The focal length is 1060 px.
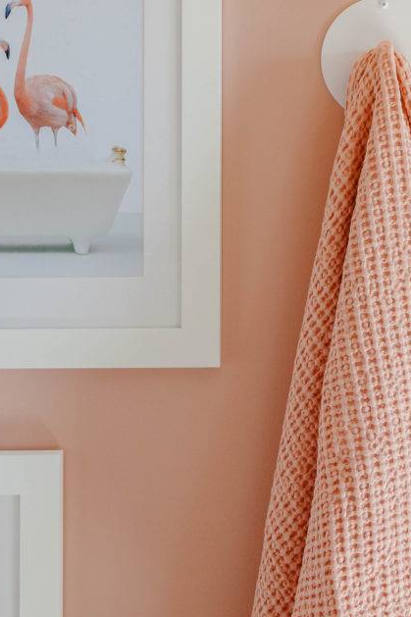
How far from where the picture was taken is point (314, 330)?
88 centimetres

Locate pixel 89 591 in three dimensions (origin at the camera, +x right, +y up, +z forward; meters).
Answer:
(-0.10, -0.25, 1.00)

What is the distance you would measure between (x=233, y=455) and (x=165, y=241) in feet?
0.65

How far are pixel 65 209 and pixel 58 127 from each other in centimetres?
7

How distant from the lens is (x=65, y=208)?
954mm

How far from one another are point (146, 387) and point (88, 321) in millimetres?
79

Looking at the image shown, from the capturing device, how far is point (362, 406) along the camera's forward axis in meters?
0.82

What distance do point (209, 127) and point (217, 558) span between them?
0.38 metres

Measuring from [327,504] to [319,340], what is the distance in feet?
0.43

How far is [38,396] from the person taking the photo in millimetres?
984

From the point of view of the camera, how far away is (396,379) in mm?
826

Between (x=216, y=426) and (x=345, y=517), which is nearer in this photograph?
(x=345, y=517)

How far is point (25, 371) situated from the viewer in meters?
0.98

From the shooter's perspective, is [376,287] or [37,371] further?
[37,371]

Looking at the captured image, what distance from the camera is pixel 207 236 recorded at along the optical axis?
0.94m

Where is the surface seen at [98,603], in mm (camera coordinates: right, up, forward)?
(-92, -256, 1001)

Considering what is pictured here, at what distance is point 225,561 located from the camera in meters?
0.99

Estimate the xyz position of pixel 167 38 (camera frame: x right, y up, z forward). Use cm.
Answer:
(-3, 24, 92)

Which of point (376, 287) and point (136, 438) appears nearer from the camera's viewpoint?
point (376, 287)

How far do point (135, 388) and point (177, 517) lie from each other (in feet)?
0.39

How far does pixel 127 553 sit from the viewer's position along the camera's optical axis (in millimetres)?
994
